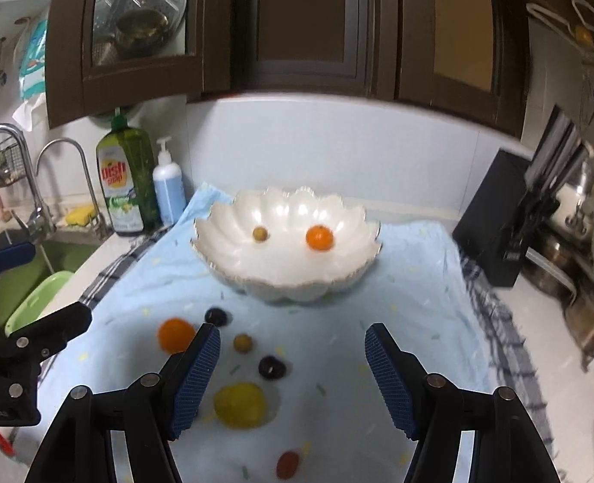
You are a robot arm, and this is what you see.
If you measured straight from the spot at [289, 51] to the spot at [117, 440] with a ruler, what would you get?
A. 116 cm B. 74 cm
B.
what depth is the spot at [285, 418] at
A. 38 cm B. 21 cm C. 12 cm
B.
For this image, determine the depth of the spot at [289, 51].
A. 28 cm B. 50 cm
B.
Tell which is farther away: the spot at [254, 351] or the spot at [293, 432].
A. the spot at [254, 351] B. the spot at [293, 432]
A.
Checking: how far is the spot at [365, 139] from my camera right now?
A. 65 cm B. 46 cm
B.
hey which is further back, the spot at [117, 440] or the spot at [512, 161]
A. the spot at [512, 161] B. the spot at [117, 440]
A.
